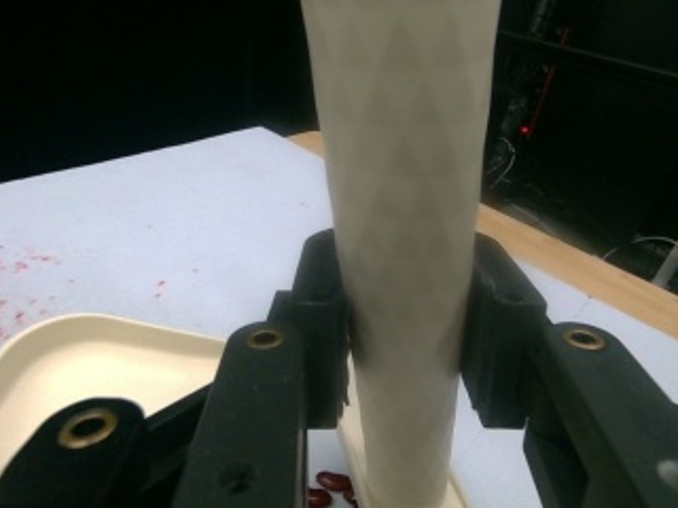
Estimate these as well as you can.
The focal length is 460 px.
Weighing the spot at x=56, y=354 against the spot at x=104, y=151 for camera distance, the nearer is the spot at x=56, y=354.
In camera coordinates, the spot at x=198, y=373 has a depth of 9.2 inches.
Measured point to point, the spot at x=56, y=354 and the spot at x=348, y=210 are 8.1 inches apart.
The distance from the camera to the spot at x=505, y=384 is 3.1 inches.
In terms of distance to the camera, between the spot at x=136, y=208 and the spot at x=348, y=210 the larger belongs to the spot at x=136, y=208.
